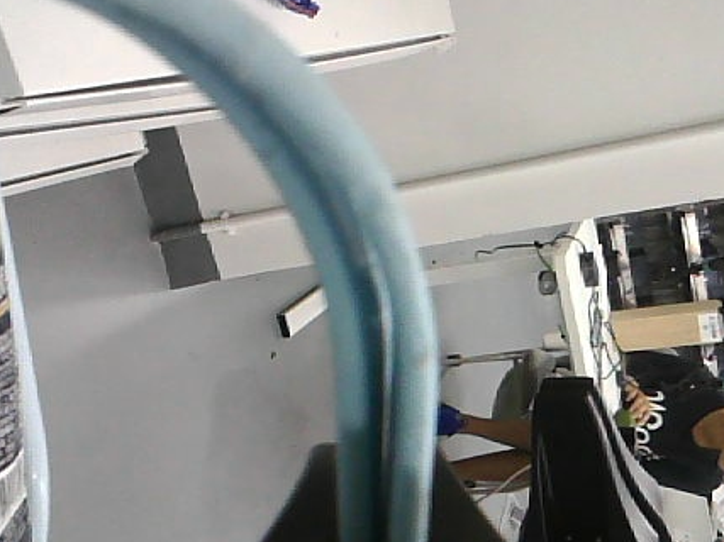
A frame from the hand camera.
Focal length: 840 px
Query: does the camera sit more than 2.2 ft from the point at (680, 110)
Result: Yes
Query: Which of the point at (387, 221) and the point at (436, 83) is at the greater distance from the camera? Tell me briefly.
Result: Farther: the point at (436, 83)
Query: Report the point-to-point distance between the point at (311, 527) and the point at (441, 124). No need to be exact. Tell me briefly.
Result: They're about 4 ft apart.
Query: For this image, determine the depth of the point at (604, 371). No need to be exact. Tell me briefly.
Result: It's about 7 ft away.
